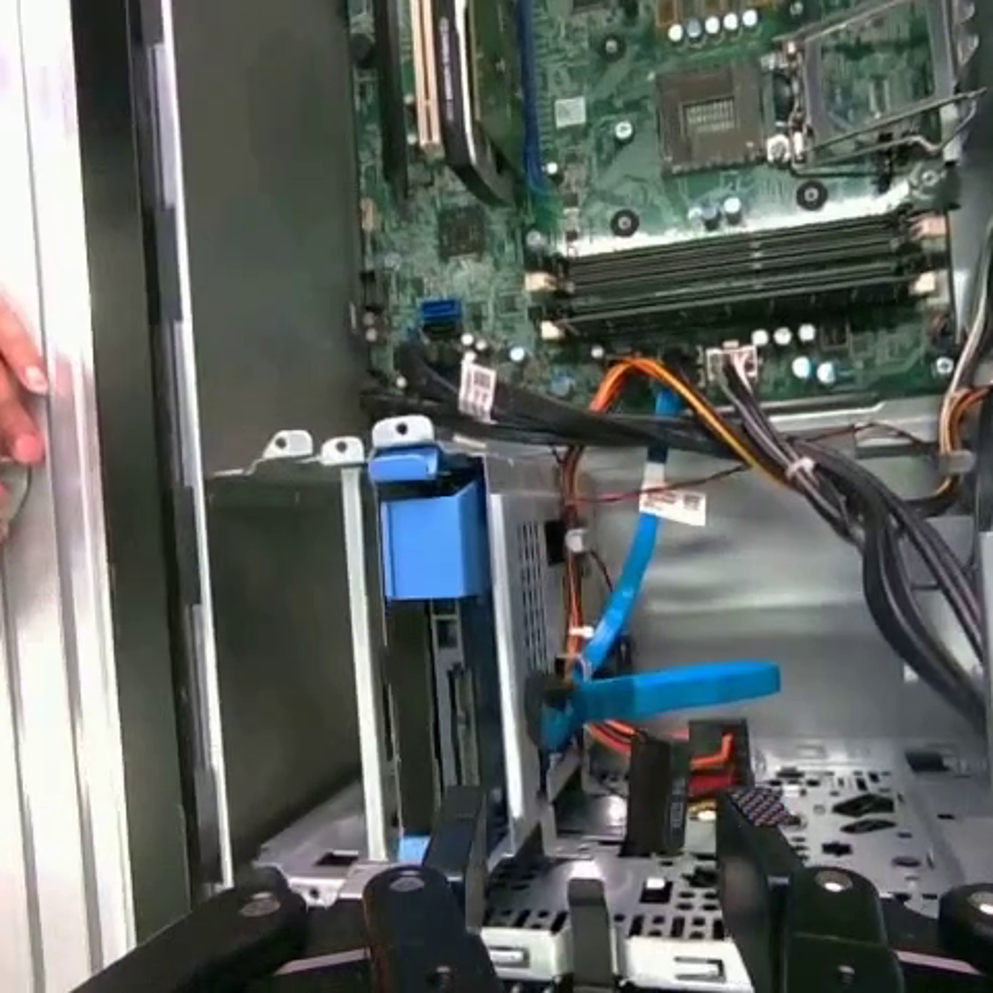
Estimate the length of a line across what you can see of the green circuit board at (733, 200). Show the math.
True size ~ 23.9 cm
Endpoints: (363, 200), (940, 200)
Size in pixels = 940 - 363 = 577 px
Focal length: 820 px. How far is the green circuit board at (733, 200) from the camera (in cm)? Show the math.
Depth = focal length * true size / size in pixels = 820 * 23.9 / 577 = 34.0 cm
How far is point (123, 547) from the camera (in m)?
0.217
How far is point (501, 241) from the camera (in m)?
0.354
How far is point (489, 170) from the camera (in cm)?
30.6
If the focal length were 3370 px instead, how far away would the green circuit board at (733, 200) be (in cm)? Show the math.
Depth = focal length * true size / size in pixels = 3370 * 23.9 / 577 = 139.6 cm
